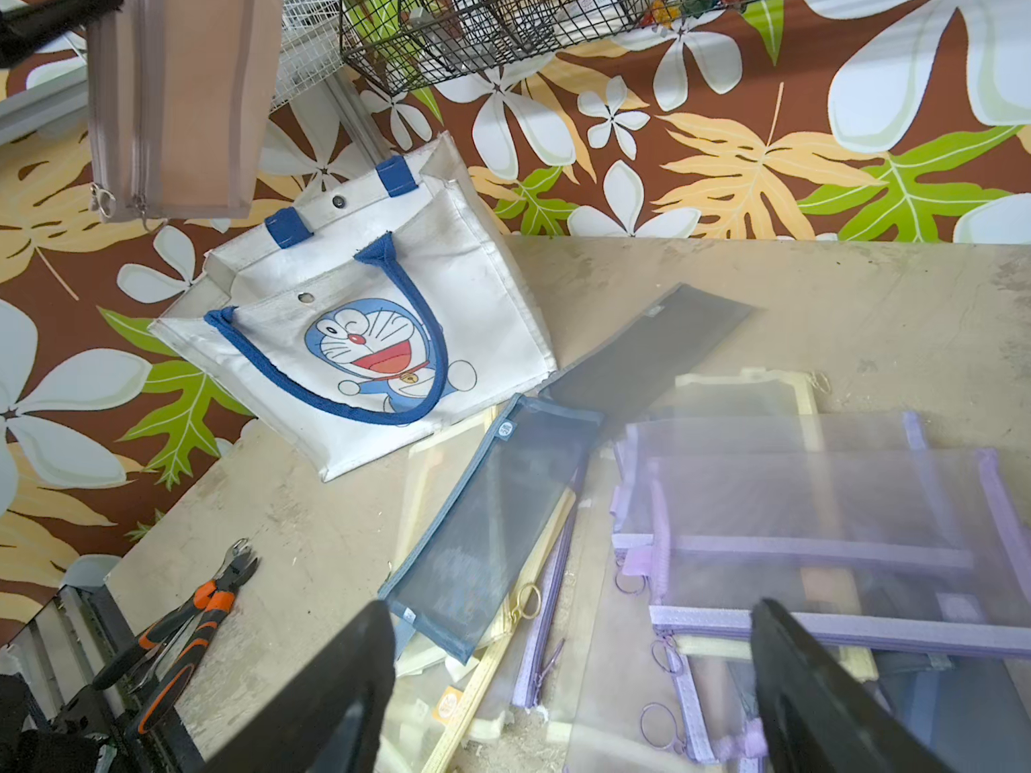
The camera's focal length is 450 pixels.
Operator: Before I do anything, I need to know how wide the canvas bag is. Tell me briefly.
Robot: About 31.3 cm across.
Operator: How long would a straight line from the limp pencil pouch located at x=184, y=93 to the canvas bag located at x=485, y=281 be? Tell me briefly.
Robot: Approximately 25.3 cm.
Operator: Along the viewing direction, how far away is the limp pencil pouch? Tell me briefly.
Robot: Depth: 32.1 cm.
